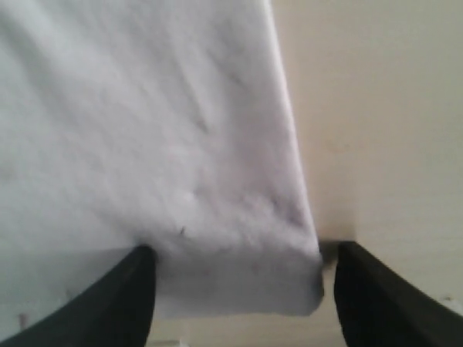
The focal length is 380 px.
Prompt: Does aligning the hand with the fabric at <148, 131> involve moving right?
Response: No

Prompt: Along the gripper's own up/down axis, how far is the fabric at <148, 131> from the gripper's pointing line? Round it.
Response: Up by 5 cm

